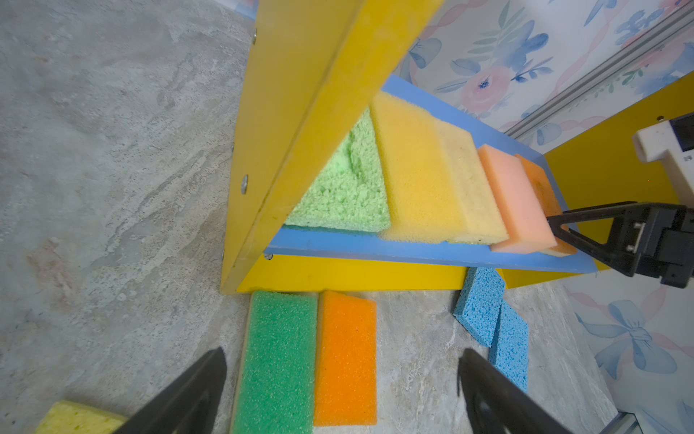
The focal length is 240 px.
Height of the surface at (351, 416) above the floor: 0.8 inches
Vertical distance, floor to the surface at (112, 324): 0.0 inches
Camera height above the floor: 10.6 inches
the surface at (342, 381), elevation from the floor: 0.8 inches
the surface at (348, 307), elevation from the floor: 0.8 inches
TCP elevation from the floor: 6.9 inches
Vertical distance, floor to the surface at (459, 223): 6.6 inches
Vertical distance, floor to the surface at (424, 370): 0.0 inches
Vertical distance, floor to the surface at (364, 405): 0.8 inches
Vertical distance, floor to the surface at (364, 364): 0.8 inches
